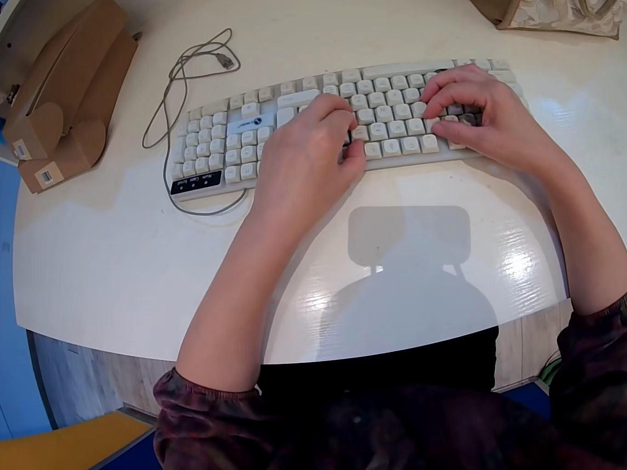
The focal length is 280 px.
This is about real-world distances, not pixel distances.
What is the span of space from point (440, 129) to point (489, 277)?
15.0 cm

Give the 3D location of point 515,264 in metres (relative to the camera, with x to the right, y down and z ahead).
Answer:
(0.199, 0.033, 0.227)

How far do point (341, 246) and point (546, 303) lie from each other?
0.764 feet

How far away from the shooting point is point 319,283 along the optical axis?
0.272m

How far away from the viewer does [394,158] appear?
25.4cm

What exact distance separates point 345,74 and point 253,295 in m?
0.242

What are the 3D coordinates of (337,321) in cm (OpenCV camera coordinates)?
(2.3, 8.3, 26.4)

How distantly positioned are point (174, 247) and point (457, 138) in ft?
1.087

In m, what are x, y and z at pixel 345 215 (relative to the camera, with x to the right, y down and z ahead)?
(0.031, -0.019, 0.275)

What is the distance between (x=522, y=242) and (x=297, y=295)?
0.771ft

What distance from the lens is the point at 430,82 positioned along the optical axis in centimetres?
22.8

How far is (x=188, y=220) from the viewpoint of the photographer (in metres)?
0.318

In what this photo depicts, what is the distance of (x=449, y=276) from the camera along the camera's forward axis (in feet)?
0.802

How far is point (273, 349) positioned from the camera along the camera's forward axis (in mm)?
276

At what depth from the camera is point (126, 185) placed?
35.0 cm

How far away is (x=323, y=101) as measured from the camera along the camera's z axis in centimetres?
21.5

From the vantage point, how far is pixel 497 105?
17.5 cm

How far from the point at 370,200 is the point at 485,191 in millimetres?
120
